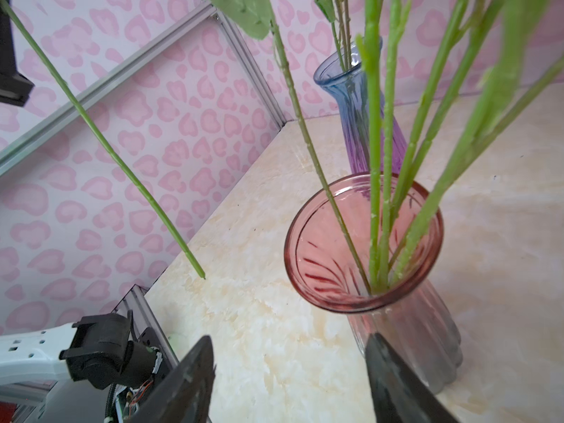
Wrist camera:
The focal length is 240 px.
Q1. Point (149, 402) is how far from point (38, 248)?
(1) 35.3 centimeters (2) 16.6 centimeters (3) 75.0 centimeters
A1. 3

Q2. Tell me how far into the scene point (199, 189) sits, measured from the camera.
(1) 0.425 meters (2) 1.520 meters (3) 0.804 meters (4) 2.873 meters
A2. 3

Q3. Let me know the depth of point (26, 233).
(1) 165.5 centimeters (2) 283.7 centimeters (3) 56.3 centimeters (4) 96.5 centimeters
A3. 3

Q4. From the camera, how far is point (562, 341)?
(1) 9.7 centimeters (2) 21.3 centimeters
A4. 2

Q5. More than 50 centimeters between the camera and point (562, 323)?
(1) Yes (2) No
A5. 2

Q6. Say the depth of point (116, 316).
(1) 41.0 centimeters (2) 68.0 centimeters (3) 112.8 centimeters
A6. 1

